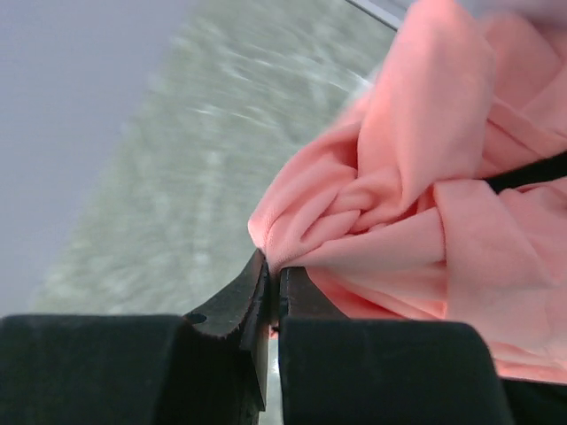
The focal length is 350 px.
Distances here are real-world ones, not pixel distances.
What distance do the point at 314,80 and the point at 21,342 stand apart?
0.406 metres

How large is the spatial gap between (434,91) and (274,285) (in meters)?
0.121

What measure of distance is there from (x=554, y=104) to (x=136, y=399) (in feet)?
0.835

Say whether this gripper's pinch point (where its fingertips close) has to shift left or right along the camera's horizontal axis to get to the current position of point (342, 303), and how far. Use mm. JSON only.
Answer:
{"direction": "right", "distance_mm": 27}

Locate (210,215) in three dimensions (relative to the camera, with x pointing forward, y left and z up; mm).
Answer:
(471, 109, -7)

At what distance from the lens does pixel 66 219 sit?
634 mm

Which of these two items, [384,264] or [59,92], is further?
[59,92]

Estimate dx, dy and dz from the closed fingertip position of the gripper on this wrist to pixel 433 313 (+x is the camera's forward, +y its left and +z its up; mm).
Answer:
(5, -69, -28)

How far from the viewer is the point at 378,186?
15.4 cm

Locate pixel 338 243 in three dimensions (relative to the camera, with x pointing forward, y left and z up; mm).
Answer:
(134, -18, -13)

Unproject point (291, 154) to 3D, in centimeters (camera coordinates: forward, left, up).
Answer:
(41.1, -0.1, 6.6)

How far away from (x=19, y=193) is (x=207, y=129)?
328 mm

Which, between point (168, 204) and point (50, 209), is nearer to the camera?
point (168, 204)

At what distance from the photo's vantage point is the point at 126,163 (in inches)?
22.08

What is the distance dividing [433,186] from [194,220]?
38.2 cm

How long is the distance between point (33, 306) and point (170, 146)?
48.2 centimetres

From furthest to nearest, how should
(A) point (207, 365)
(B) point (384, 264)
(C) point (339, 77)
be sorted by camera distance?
(C) point (339, 77)
(B) point (384, 264)
(A) point (207, 365)

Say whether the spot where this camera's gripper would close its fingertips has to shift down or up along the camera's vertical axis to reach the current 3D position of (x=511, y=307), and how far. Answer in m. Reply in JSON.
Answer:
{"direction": "down", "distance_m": 0.024}

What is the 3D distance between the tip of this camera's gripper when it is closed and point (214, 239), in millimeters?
332

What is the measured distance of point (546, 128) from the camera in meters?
0.199

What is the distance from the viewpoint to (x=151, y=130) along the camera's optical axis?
0.534 meters

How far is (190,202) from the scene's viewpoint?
0.489m

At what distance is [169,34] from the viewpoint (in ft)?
1.707

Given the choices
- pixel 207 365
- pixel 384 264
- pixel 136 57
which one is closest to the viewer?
pixel 207 365

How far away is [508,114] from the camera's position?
0.196 m

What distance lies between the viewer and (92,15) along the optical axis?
1.442 ft
